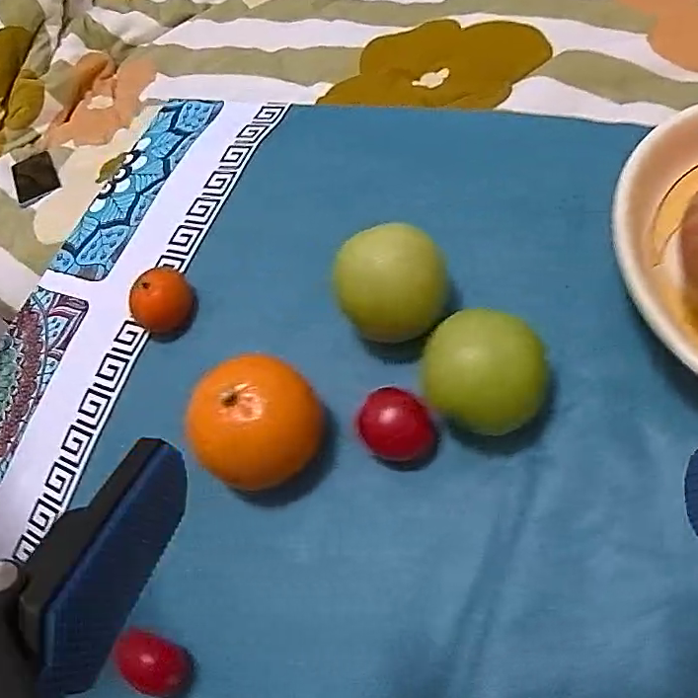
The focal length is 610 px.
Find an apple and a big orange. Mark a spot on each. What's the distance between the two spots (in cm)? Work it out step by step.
Apple: pixel (487, 375), depth ≈ 23.1 cm
Big orange: pixel (251, 424), depth ≈ 23.7 cm
Difference across the image ≈ 9.8 cm
Depth difference = 23.7 − 23.1 = 0.6 cm
Distance = √(difference across the image² + depth difference²) = √(9.8² + 0.6²) = 9.8 cm
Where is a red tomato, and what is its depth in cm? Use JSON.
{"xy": [152, 664], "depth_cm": 20.0}
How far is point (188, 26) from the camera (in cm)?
97.3
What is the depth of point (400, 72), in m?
0.754
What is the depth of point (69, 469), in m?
0.289
